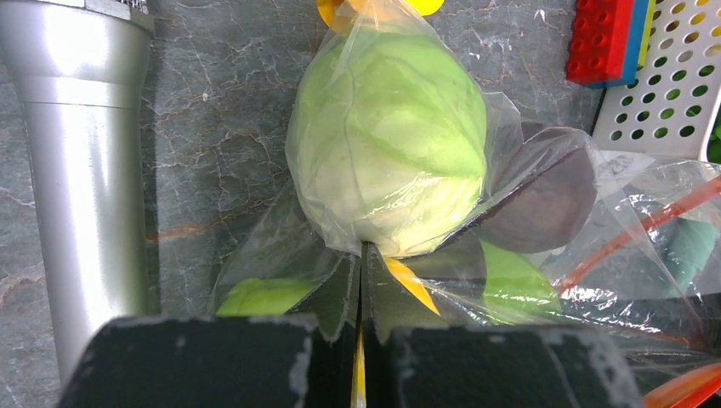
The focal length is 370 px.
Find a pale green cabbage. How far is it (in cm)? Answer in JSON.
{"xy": [386, 129], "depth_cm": 12.6}
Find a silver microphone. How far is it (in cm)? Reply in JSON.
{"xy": [73, 42], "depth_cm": 11.5}
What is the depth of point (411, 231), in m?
0.14
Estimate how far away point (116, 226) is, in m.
0.14
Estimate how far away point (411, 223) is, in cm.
13.5
